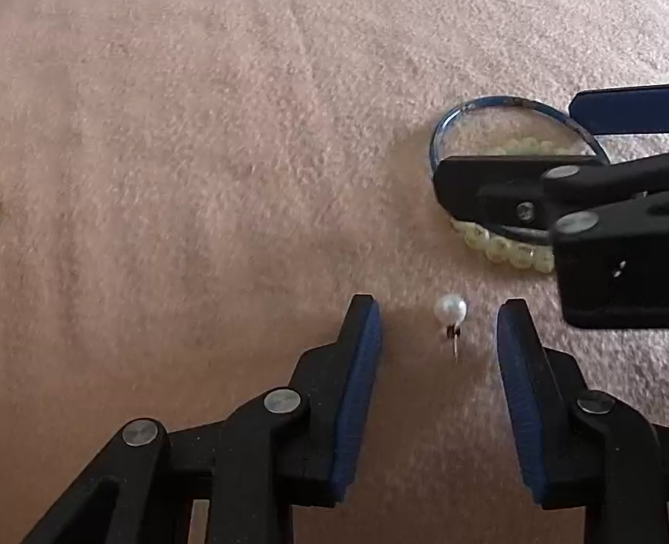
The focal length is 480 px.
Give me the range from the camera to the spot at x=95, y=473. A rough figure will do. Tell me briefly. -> In this image, the depth of the spot at x=95, y=473 is roughly 6 centimeters.
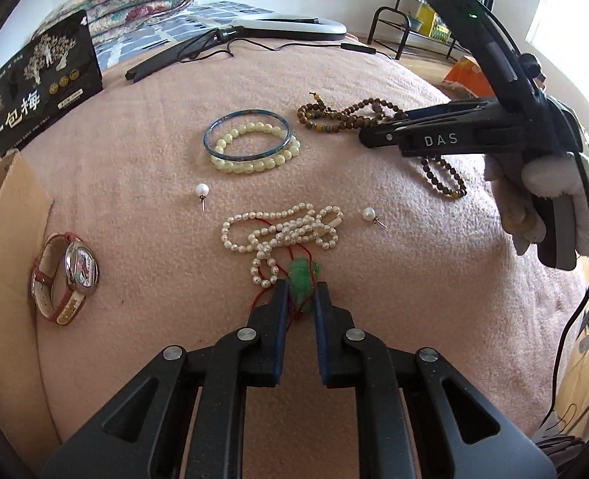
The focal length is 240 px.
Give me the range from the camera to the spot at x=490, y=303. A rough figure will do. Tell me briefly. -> In this image, the depth of the spot at x=490, y=303 is roughly 13 centimeters.
